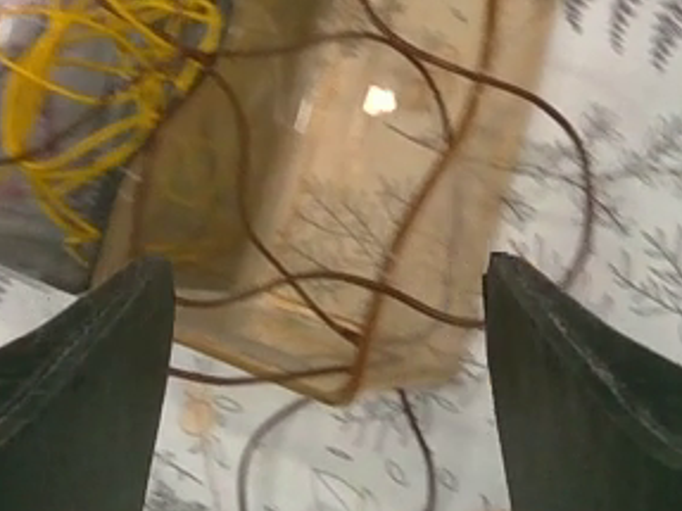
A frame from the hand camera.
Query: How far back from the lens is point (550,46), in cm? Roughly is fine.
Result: roughly 26 cm
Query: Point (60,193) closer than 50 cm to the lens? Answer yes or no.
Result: yes
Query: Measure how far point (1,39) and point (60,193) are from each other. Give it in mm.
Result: roughly 58 mm
